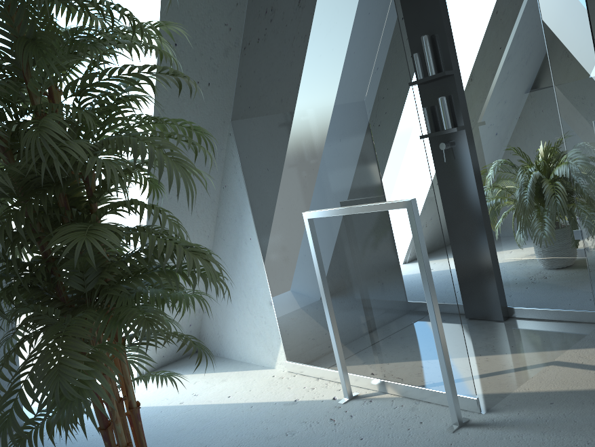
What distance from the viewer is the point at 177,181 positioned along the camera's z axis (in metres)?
1.45

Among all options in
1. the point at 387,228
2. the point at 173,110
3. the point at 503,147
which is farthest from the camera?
the point at 503,147

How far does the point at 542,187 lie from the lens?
2.94 meters

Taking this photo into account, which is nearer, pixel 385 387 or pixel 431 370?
pixel 431 370

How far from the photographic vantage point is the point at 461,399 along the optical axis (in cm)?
234

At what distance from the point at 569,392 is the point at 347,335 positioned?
0.97 meters

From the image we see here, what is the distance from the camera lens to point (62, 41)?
1543 millimetres

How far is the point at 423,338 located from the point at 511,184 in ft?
3.63

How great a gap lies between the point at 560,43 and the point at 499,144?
0.76m

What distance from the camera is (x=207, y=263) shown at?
152 centimetres

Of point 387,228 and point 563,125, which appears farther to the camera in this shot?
point 563,125

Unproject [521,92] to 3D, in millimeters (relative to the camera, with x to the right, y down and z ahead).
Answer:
(1099, -645, 2909)

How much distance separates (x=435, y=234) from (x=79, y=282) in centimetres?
126

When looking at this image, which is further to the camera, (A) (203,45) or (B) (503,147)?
(B) (503,147)

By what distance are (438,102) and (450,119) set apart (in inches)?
4.7

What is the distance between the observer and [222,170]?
3285mm

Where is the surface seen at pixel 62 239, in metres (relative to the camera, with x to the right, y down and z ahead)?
(-0.53, 0.04, 1.37)

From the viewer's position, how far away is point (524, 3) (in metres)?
2.79

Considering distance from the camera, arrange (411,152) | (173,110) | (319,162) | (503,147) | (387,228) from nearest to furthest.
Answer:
(411,152)
(387,228)
(319,162)
(173,110)
(503,147)

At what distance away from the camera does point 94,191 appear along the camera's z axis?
171 centimetres

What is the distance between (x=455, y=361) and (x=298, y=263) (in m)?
0.94

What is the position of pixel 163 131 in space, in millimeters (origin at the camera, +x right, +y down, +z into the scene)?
(-431, -295, 1941)

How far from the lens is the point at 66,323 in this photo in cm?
167
